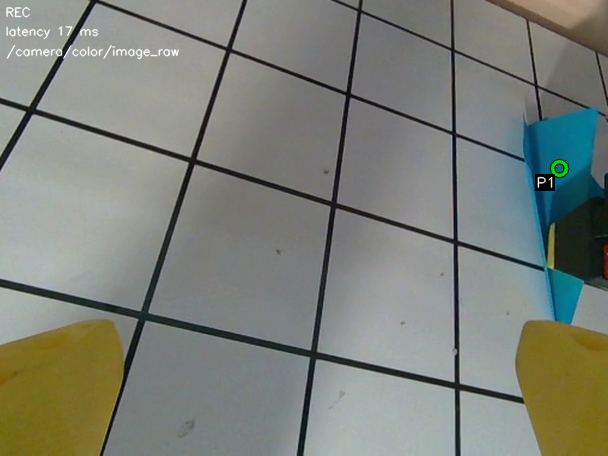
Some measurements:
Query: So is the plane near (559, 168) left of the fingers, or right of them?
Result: Right
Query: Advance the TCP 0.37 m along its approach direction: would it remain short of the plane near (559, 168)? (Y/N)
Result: N
